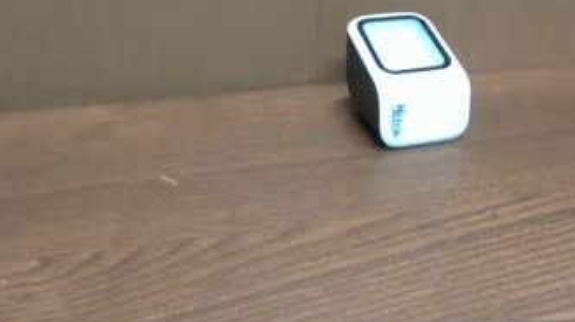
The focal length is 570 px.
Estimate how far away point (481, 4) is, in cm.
64.2
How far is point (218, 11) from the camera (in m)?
0.591
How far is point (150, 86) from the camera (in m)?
0.618
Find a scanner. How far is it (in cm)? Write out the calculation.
Location: (406, 79)
Endpoints: (349, 87), (465, 70)
Size in the image = sqrt((465 - 349)^2 + (87 - 70)^2) = 117 px
True size ≈ 11.1 cm
Distance from the camera = focal length * true size / size in the image = 570 * 11.1 / 117 = 54.1 cm
